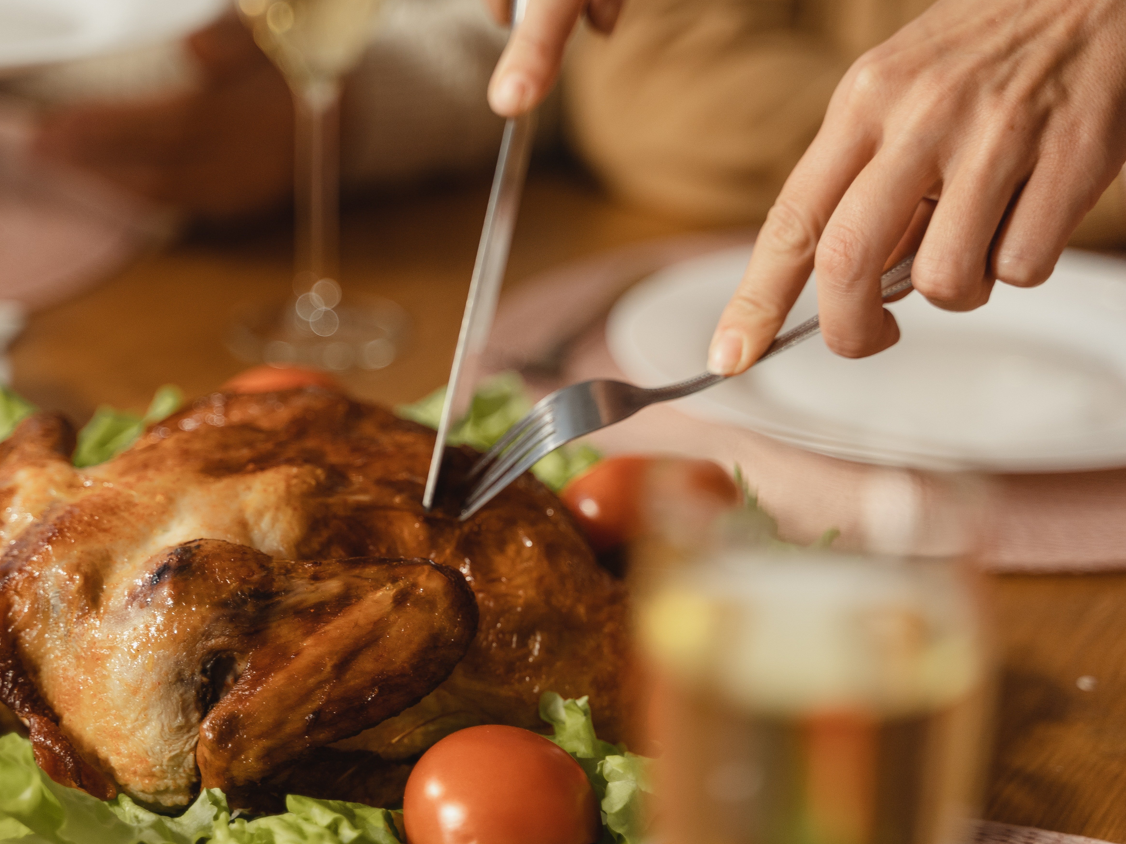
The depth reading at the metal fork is 69.4 cm.
